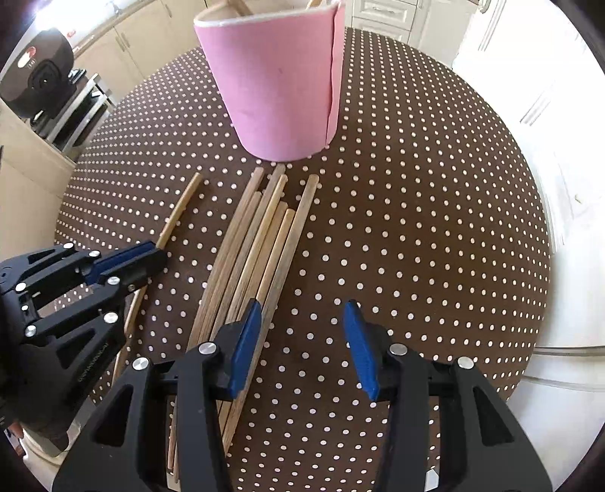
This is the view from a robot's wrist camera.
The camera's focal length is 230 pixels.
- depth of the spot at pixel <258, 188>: 176 millimeters
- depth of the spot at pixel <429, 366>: 72 millimeters
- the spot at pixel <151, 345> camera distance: 146 millimeters
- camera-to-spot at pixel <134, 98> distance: 226 millimeters
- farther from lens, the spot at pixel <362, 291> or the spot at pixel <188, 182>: The spot at pixel <188, 182>
